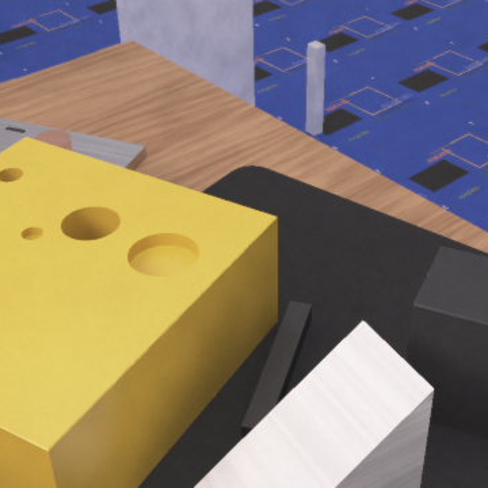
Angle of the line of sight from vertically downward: 53 degrees
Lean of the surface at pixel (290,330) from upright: 90 degrees
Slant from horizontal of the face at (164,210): 0 degrees
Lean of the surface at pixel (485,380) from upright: 0 degrees
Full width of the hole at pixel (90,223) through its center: 3 centimeters
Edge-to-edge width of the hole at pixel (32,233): 1 centimeter
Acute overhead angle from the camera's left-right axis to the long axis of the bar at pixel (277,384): 74 degrees
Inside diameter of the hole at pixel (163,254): 3 centimeters
